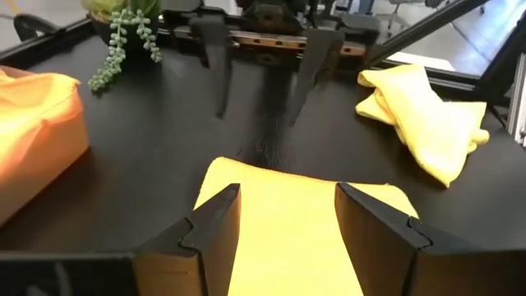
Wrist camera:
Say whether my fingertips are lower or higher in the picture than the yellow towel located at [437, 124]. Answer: lower
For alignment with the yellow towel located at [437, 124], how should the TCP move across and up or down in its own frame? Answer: 19.0 centimetres right, 2.1 centimetres down
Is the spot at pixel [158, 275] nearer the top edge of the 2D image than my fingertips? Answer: no
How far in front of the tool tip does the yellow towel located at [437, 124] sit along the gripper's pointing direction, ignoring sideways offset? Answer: about 20.4 centimetres
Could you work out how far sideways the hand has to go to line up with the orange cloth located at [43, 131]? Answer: 19.5 centimetres left
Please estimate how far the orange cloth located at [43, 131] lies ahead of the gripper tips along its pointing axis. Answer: about 11.3 centimetres
